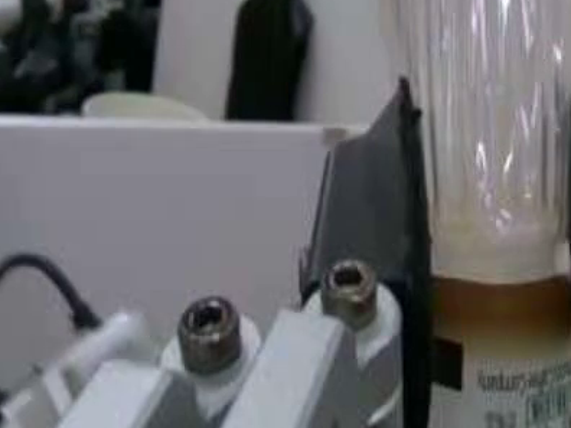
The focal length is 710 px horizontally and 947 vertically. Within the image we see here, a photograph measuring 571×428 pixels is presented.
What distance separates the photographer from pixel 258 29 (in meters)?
1.625

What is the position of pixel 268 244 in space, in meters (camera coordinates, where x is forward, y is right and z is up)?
(1.130, -0.020, -0.034)

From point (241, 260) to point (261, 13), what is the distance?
63.7 centimetres

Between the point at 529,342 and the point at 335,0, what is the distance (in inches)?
54.71

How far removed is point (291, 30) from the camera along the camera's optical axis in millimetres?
1526

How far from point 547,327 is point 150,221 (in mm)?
928

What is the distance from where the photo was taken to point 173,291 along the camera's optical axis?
1059 millimetres

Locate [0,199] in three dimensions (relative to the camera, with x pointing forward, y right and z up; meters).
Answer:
(0.906, -0.324, 0.016)

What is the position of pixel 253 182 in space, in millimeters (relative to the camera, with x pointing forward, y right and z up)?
(1081, -43, 37)

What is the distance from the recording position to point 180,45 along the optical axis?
84.52 inches

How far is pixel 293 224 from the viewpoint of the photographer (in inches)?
44.90

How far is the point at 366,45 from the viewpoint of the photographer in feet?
4.469

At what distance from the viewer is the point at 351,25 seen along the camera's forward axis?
55.42 inches

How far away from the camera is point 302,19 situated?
5.004 feet

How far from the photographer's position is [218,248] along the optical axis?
3.550ft

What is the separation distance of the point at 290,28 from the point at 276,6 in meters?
0.063
